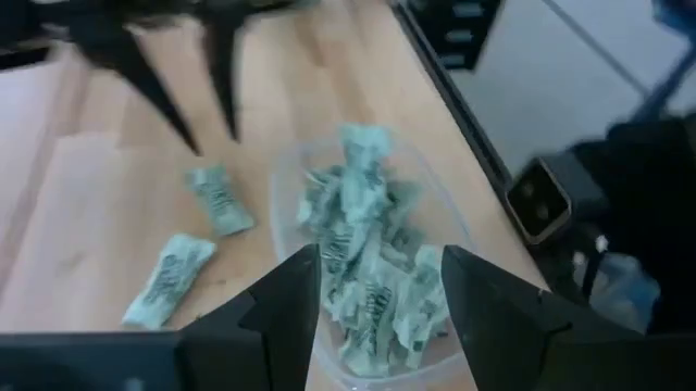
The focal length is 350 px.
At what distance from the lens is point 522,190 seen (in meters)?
0.229

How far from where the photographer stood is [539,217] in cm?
21.7

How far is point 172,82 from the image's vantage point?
0.311 m

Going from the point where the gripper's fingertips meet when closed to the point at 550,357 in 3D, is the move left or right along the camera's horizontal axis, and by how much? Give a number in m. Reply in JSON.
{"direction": "right", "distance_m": 0.023}

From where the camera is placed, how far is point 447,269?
10.1cm

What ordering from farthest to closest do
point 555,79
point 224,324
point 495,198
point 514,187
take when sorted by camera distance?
point 555,79, point 495,198, point 514,187, point 224,324

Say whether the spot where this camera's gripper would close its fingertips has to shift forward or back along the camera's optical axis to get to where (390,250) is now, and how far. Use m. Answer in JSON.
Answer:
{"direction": "forward", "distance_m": 0.081}

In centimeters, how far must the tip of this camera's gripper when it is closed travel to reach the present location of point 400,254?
8.6

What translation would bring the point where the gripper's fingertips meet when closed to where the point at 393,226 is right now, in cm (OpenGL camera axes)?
(1.3, 0.4, -8.8)

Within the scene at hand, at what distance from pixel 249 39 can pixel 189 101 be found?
104 millimetres

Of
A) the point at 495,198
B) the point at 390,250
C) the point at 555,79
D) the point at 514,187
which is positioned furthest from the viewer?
the point at 555,79

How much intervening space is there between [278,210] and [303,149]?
0.195 ft

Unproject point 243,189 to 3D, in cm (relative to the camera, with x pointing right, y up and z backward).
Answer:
(-7.7, 0.7, -25.0)

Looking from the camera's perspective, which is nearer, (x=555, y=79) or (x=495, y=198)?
(x=495, y=198)

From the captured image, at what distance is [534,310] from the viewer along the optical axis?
6.6cm

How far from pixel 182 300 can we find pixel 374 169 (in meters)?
0.133

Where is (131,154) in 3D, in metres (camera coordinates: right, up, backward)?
(-0.165, 0.033, -0.261)

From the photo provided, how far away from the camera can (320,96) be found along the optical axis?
12.38 inches

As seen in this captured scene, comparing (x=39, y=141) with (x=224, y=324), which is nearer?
(x=224, y=324)

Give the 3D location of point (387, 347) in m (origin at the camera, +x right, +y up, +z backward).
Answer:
(0.018, -0.075, -0.177)

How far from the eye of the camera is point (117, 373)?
36 mm

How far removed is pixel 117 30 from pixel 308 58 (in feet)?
0.643

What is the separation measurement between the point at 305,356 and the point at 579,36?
2.599m

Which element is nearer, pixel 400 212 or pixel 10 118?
pixel 400 212

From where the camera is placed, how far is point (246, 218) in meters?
0.231

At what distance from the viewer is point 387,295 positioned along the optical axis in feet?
0.578
